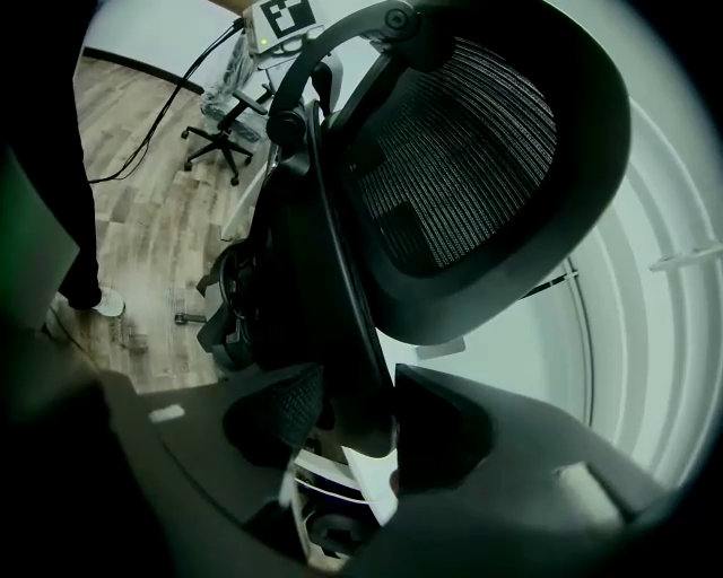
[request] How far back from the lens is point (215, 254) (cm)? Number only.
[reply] 81.2
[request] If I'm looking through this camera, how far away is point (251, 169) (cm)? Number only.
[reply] 112.6
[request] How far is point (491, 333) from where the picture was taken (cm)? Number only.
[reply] 82.0
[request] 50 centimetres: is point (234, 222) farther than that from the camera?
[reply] yes
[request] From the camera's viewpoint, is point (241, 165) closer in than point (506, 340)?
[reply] no
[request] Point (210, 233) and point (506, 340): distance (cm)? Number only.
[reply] 184.9
